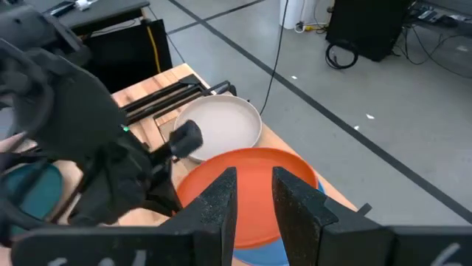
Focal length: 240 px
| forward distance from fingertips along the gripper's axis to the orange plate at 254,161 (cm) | 30.4 |
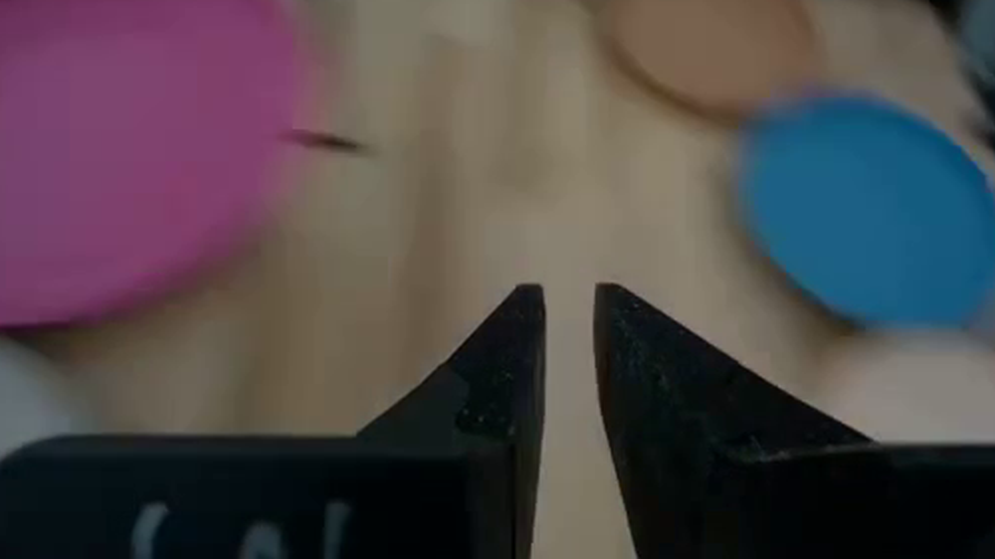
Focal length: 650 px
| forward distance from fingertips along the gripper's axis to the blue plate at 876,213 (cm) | 34.6 |
